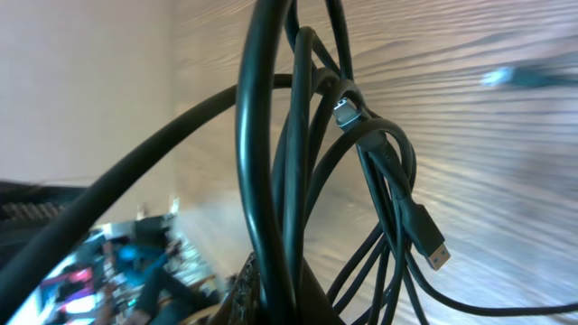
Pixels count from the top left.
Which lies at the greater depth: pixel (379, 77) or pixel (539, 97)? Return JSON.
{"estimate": "pixel (379, 77)"}
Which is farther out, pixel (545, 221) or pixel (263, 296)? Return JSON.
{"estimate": "pixel (545, 221)"}
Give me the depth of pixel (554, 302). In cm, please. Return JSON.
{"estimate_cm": 23.4}
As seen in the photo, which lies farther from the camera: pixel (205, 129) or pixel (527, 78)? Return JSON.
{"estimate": "pixel (205, 129)"}
